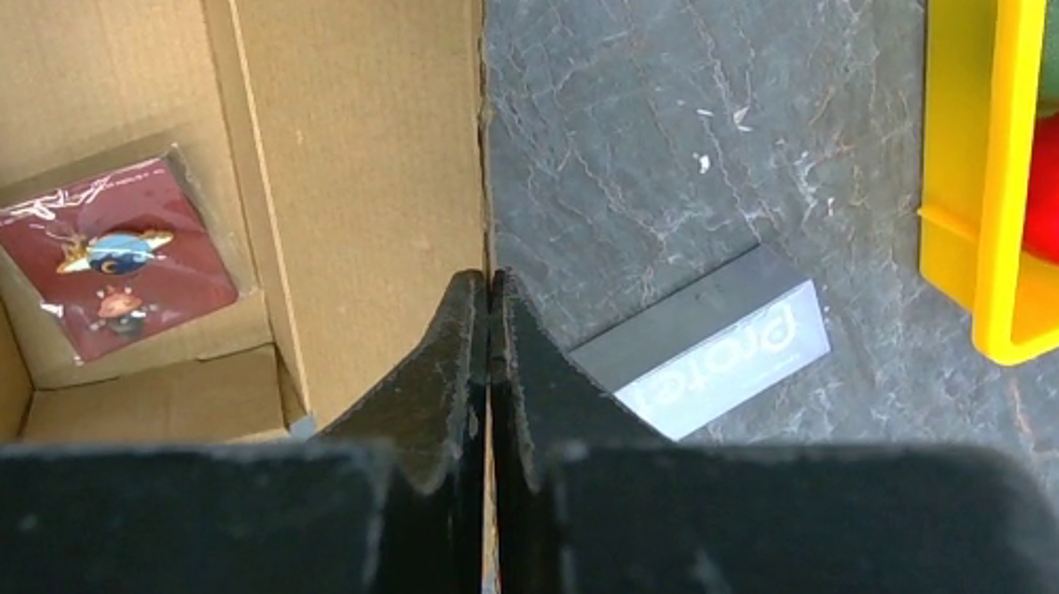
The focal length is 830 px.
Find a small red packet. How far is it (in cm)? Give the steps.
Position in the image: (119, 258)
Opposite edges: (35, 289), (201, 221)
Size in pixels = sqrt((201 - 35)**2 + (289 - 221)**2) = 179 px
Physical size ~ 5.9 cm
Depth = focal length * physical size / size in pixels = 830 * 5.9 / 179 = 27.4 cm
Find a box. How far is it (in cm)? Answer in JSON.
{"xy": [7, 47], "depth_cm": 25.5}
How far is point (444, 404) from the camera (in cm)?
8.9
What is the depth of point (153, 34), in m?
0.27
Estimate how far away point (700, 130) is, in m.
0.35
